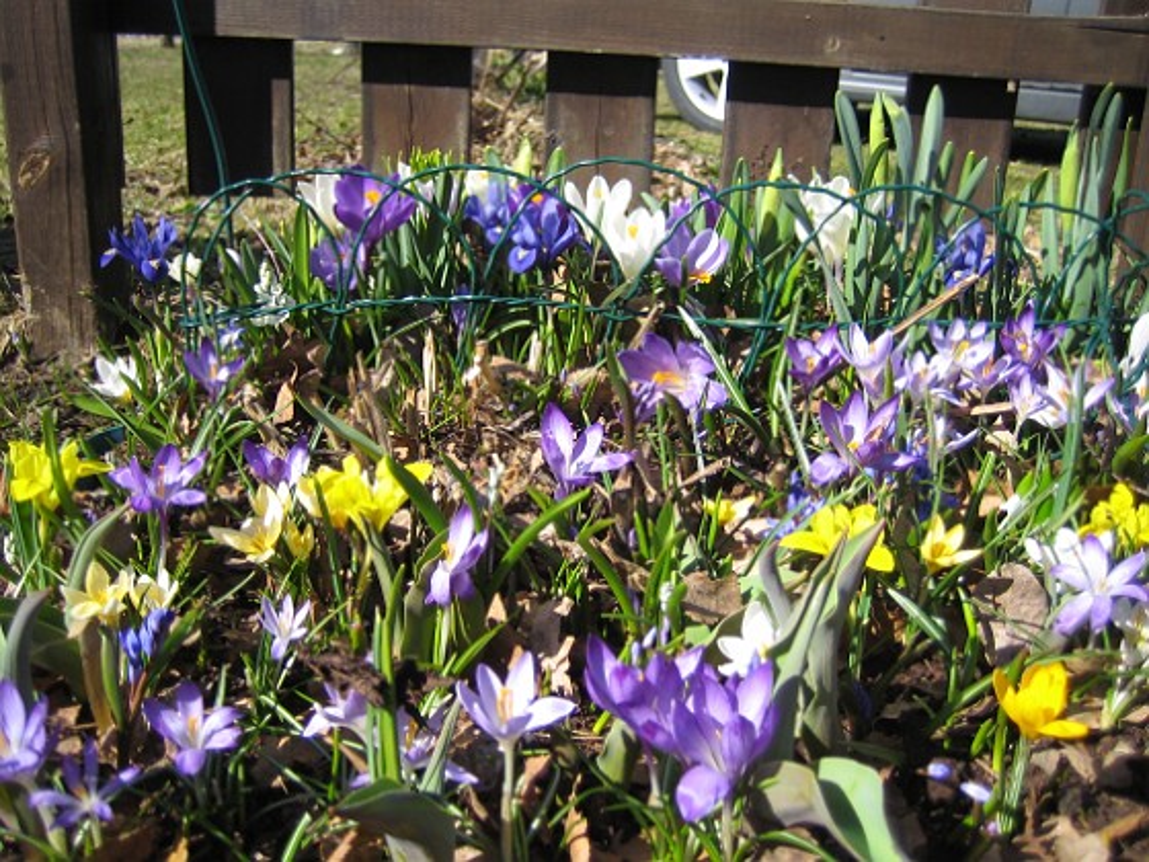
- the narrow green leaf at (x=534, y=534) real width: 6mm
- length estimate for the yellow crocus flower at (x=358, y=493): 55mm
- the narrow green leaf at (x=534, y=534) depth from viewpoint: 829mm
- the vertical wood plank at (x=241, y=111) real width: 84mm
